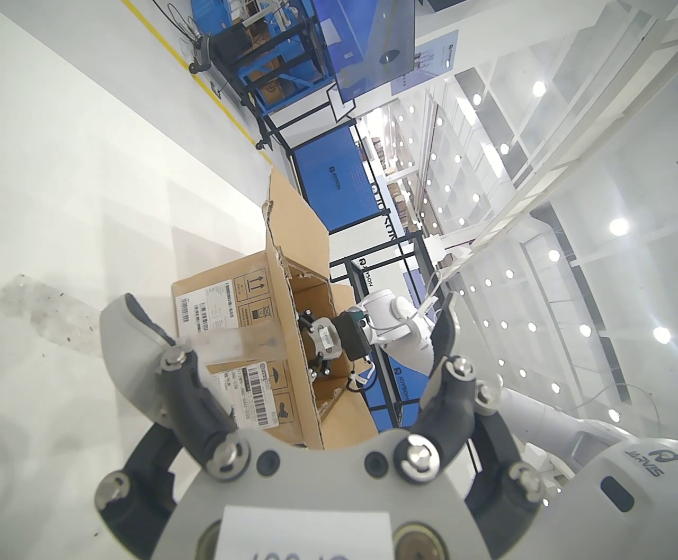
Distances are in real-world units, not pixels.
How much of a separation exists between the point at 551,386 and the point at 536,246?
2.787 meters

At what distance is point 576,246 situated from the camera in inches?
148.61

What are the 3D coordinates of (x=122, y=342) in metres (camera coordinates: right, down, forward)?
(-0.067, 0.019, 0.081)

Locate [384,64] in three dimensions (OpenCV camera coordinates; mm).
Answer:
(591, -2129, 2358)

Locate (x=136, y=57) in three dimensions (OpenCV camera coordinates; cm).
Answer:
(-108.8, -132.2, 134.2)

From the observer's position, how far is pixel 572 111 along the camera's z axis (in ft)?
10.009

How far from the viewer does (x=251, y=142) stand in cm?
263.8

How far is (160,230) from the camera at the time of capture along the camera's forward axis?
371 mm

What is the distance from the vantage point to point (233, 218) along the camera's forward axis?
58.1 cm

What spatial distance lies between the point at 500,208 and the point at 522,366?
11.575ft

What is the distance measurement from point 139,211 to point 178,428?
37.8 centimetres

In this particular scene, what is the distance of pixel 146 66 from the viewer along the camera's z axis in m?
1.411

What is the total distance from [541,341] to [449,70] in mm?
5062

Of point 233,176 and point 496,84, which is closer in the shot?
point 233,176

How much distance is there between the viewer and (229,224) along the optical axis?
0.557 metres

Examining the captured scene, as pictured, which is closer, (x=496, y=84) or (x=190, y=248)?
(x=190, y=248)

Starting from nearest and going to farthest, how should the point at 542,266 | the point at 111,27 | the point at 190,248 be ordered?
the point at 190,248 → the point at 111,27 → the point at 542,266

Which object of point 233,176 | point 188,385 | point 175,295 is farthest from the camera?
point 233,176

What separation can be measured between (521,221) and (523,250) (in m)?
0.573

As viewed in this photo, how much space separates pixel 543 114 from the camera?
3432 millimetres

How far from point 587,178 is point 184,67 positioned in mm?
5140

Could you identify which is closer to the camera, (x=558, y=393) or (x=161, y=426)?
(x=161, y=426)

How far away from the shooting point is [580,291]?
3895 millimetres
